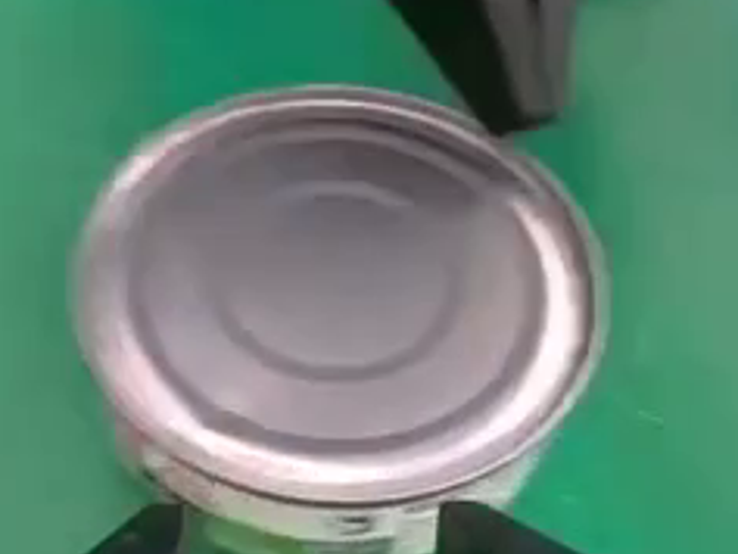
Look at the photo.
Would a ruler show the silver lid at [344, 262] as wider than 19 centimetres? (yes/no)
No.
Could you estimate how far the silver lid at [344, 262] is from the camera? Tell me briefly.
The silver lid at [344, 262] sits 16.5 centimetres from the camera.
